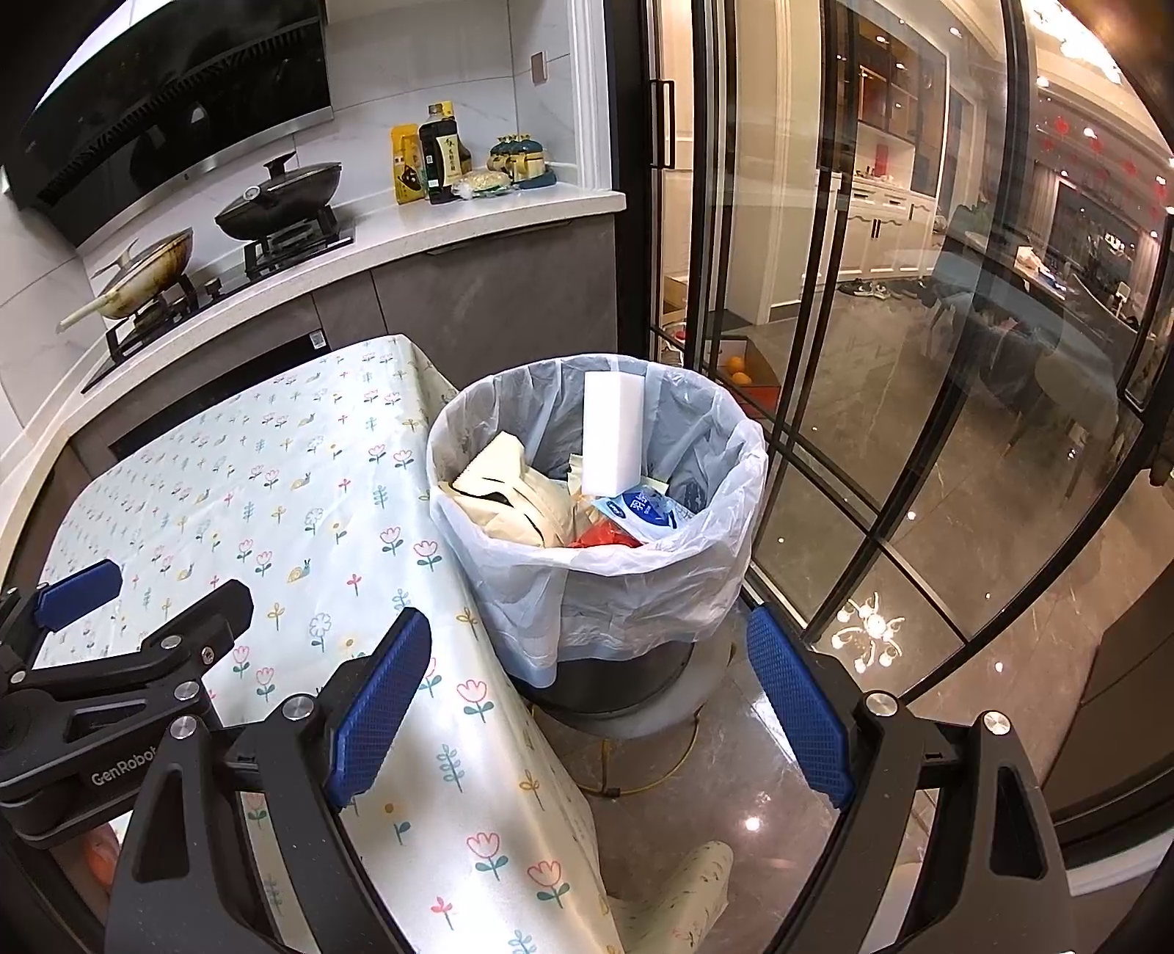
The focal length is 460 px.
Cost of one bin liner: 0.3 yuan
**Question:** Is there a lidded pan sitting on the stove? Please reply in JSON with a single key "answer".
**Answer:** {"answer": "yes"}

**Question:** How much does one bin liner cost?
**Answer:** 0.3 yuan

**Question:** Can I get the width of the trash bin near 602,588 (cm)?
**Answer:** 21.6 cm

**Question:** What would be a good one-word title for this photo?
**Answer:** Kitchen

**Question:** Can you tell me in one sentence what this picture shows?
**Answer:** A kitchen with a flower-patterned tablecloth, a lined bin holding discarded items, pans on a gas stove and glass doors looking onto a dining area, with dark gripper jaws in the foreground.

